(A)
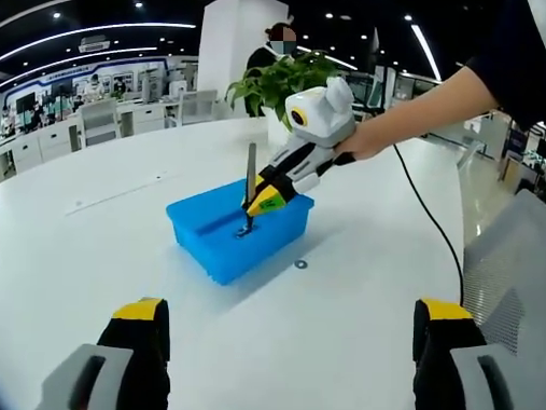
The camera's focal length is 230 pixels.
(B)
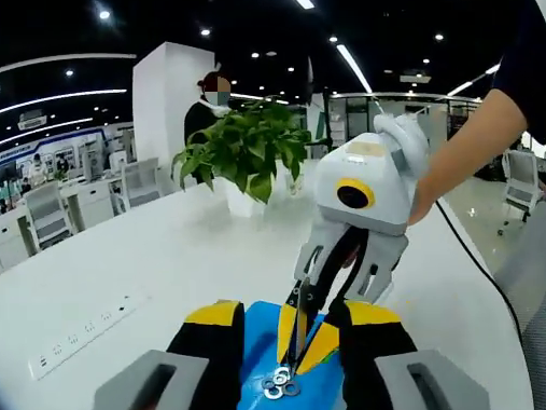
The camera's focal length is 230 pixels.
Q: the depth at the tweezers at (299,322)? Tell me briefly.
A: Estimated at 151 mm.
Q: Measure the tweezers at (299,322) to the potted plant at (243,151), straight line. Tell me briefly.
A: Around 463 mm, point to point.
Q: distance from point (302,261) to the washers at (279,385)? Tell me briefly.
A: The distance is about 140 mm.
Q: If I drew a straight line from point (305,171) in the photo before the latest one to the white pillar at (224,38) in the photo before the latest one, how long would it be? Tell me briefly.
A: Estimated: 3507 mm.
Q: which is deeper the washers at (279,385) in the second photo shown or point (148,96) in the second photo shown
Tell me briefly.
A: My answer is point (148,96) in the second photo shown.
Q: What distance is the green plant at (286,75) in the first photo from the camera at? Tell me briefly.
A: 632 mm.
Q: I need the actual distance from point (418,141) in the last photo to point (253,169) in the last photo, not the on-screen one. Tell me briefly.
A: Best guess: 475 mm.
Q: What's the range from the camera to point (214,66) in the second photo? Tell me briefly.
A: 3265 mm from the camera.
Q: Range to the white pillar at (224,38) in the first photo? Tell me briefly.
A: Roughly 2679 mm.
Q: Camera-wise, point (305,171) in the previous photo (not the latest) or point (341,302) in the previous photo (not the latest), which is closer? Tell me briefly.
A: I'd say point (341,302) in the previous photo (not the latest).
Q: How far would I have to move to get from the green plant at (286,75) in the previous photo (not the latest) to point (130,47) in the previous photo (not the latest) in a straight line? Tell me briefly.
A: Just about 6017 mm.
